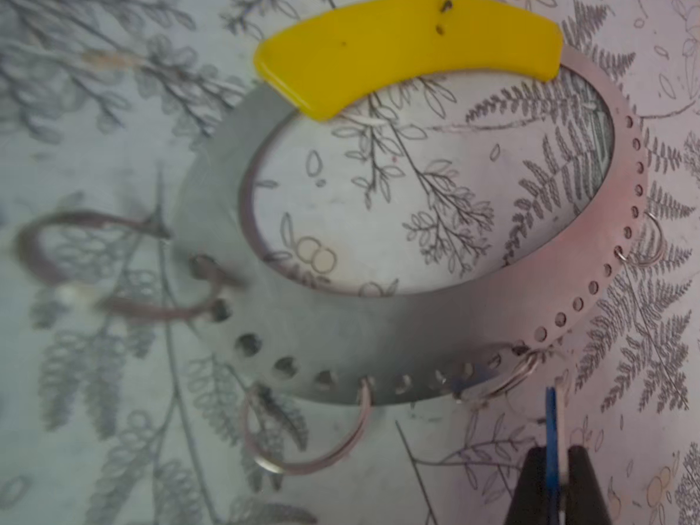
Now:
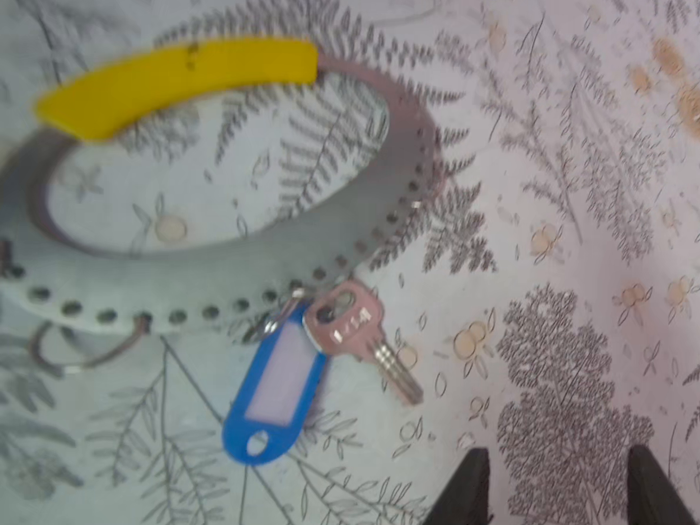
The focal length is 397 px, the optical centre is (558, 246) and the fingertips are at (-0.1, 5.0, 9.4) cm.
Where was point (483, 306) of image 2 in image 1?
[672, 449]
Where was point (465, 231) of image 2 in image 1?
[673, 365]
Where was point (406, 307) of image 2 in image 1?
[621, 452]
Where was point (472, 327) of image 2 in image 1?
[661, 473]
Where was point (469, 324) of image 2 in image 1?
[660, 470]
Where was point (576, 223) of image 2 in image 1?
out of view
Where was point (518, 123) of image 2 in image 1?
out of view
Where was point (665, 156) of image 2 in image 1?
out of view
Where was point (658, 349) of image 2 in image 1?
out of view
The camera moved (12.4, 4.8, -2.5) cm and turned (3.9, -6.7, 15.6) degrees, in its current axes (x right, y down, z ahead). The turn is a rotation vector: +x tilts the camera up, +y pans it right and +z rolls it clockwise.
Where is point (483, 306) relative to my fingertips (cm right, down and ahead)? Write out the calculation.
Match in image 1: (672, 449)
Lens distortion: small
Without the rotation = (672, 449) rotated by (-3.9, 6.7, -15.6) degrees = (789, 447)
Disparity in x = 789 - 483 = 306 px
Pixels from centre = 789 - 558 = 231 px
Depth = (focal length * move right - pixels from centre * move ahead) / disparity = (397 * 12.4 - 231 * (-2.5)) / 306 = (4922.8 - (-577.5)) / 306 = 5500.3 / 306 = 18.0 cm
Right of the camera = (x - centre x) * depth / focal length = (483 - 558) * 18.0 / 397 = -3.4 cm
Down from the camera = (y - centre y) * depth / focal length = (306 - 246) * 18.0 / 397 = 2.7 cm
Offset = (right, down, depth) - fingertips = (-3.4, 2.7, 18.0) - (-0.1, 5.0, 9.4) = (-3.3, -2.3, 8.6) cm
Would the fingertips close on that exact spot? no
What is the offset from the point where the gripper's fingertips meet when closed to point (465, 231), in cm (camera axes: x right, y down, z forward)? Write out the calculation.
Match in image 1: (673, 365)
Lens distortion: small
Without the rotation = (673, 365) rotated by (-3.9, 6.7, -15.6) degrees = (762, 357)
Disparity in x = 762 - 465 = 297 px
Pixels from centre = 762 - 558 = 204 px
Depth = (focal length * move right - pixels from centre * move ahead) / disparity = (397 * 12.4 - 204 * (-2.5)) / 297 = (4922.8 - (-510)) / 297 = 5432.8 / 297 = 18.3 cm
Right of the camera = (x - centre x) * depth / focal length = (465 - 558) * 18.3 / 397 = -4.3 cm
Down from the camera = (y - centre y) * depth / focal length = (231 - 246) * 18.3 / 397 = -0.7 cm
Offset = (right, down, depth) - fingertips = (-4.3, -0.7, 18.3) - (-0.1, 5.0, 9.4) = (-4.2, -5.7, 8.9) cm
Would the fingertips close on that exact spot? no
